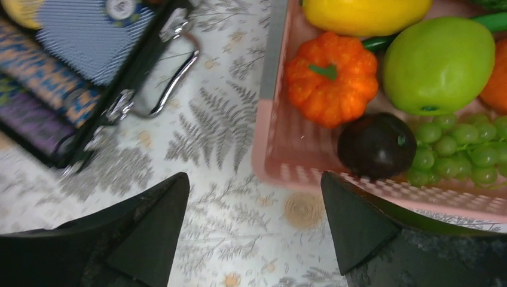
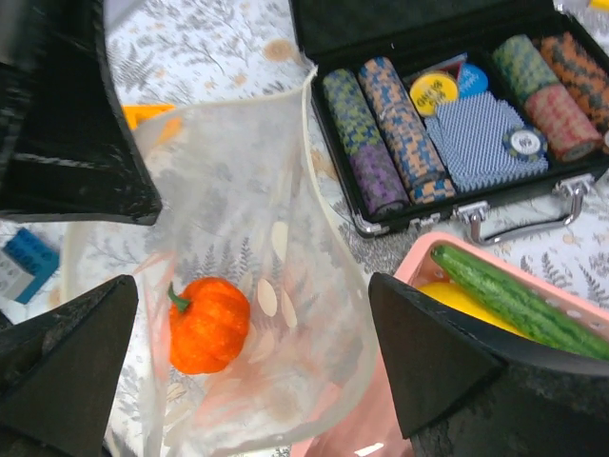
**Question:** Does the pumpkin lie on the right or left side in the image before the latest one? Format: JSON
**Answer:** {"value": "right"}

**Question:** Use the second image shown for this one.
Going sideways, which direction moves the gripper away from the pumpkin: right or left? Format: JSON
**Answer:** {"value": "right"}

